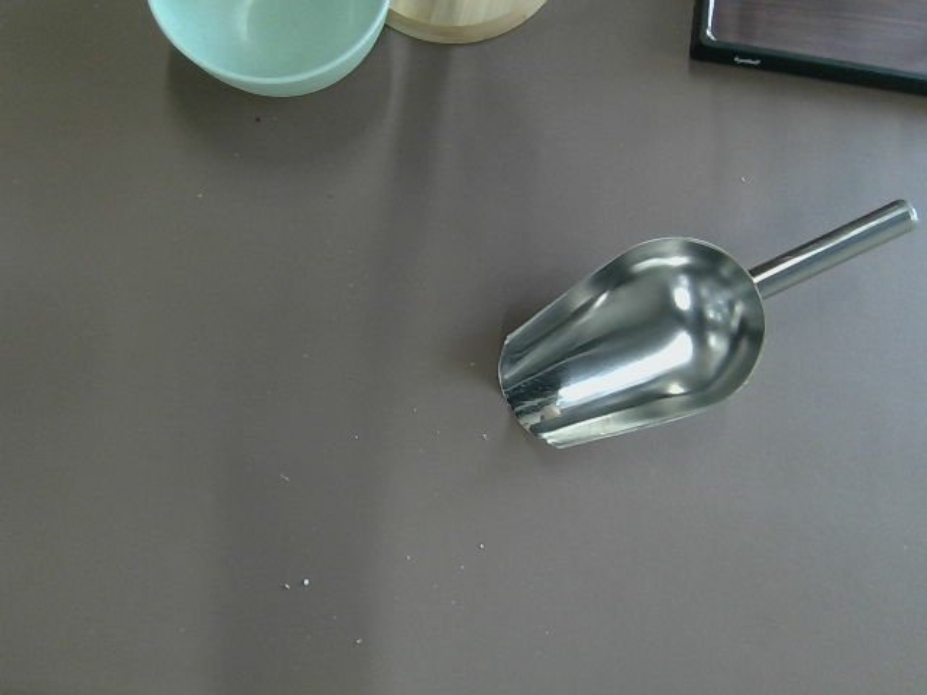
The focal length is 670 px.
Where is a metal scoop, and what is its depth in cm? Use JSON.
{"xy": [655, 339], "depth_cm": 37.9}
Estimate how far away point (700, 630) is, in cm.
38.7
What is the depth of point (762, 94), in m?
0.420
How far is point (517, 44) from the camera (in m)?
0.418
